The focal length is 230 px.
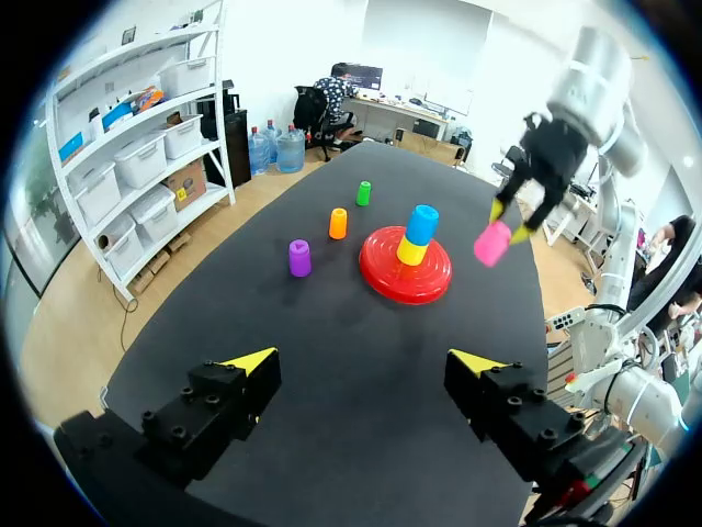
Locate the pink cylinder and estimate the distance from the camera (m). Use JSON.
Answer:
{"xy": [491, 243], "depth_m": 0.284}

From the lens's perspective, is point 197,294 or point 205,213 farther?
point 205,213

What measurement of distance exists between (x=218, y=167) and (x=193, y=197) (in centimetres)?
28.5

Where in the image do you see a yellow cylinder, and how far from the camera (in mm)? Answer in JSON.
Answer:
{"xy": [412, 251], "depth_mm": 374}

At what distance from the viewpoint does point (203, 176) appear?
4.209 ft

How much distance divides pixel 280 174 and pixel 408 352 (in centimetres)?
206.7

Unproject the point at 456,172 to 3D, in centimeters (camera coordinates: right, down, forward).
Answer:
(37.7, -37.9, 81.1)

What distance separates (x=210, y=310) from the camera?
0.30 meters

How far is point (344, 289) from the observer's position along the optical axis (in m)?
0.37

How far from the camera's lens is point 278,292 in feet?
1.14

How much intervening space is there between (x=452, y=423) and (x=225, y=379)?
301mm

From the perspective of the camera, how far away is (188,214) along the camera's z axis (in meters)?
1.22

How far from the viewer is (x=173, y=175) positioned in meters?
1.03

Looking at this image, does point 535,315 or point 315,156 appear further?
point 315,156

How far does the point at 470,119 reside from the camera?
2.02 metres

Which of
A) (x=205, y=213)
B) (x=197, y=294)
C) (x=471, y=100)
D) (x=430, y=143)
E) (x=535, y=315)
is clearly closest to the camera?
(x=197, y=294)

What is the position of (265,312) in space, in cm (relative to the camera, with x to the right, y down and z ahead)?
(-14.3, 6.6, 32.0)

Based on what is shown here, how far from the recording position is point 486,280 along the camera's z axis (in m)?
0.44

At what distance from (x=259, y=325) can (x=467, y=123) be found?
2.81 m
